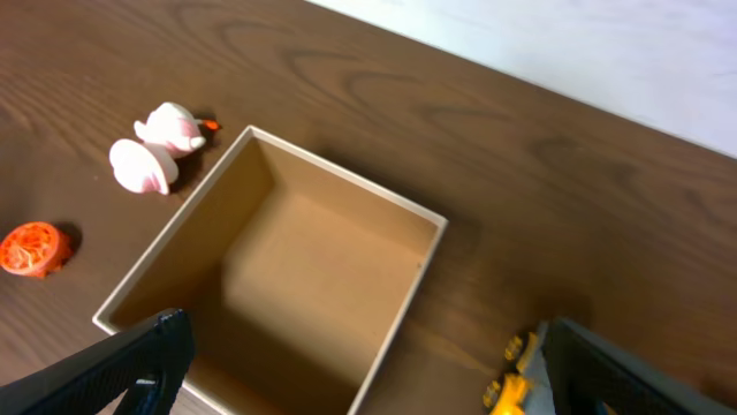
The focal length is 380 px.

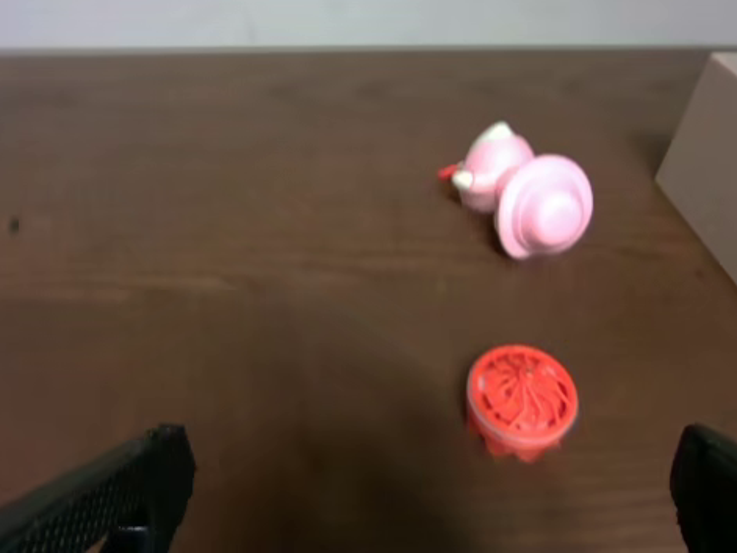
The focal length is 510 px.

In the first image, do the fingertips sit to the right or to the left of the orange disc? Right
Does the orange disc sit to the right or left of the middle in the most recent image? Right
